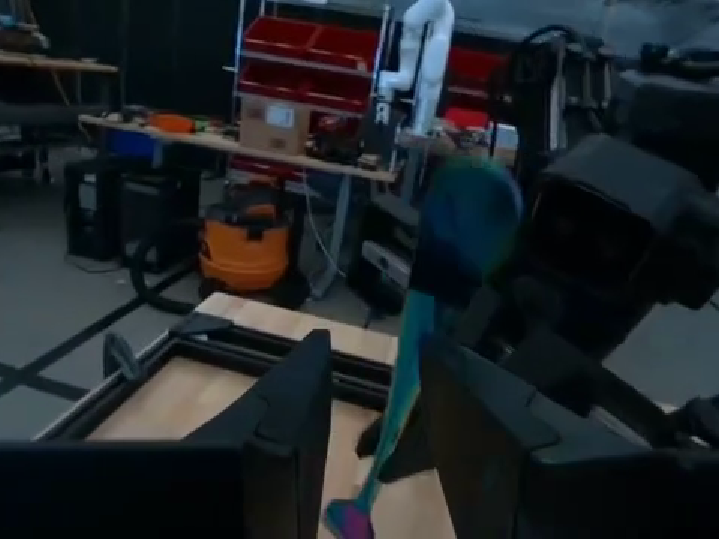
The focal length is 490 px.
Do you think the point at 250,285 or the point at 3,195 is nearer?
the point at 250,285

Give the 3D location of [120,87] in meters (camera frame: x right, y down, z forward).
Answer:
(-1.852, -1.409, 3.679)

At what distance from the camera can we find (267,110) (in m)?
2.50

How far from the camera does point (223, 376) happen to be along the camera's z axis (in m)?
0.56

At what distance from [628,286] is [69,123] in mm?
4003

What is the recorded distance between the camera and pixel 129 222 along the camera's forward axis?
8.599 feet

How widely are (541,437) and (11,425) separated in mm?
1864

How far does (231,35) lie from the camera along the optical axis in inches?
155.07

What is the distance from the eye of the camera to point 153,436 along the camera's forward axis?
0.45 meters

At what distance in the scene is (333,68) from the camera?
3.64 meters

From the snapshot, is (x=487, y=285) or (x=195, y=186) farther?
(x=195, y=186)

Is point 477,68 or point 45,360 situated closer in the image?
point 45,360

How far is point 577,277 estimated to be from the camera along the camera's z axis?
195mm

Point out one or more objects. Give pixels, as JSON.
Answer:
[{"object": "teal utensil", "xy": [436, 300]}]

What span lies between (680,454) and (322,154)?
2.65 m

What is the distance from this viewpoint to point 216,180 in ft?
12.31

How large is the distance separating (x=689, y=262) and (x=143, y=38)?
4.68 m

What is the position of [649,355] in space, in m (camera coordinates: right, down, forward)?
(1.608, 0.480, 2.730)
